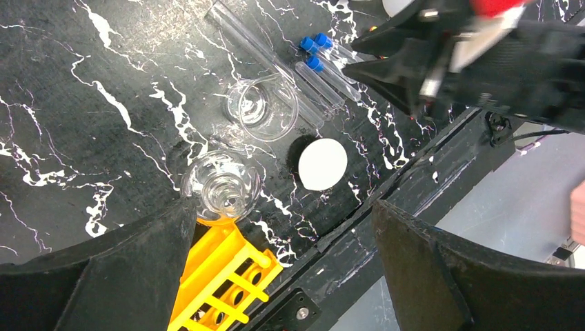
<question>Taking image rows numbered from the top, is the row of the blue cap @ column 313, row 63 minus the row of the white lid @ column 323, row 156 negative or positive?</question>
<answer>negative</answer>
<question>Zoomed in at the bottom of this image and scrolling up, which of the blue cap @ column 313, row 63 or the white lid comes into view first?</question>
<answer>the white lid</answer>
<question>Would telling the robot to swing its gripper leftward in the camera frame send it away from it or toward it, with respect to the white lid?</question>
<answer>away from it</answer>
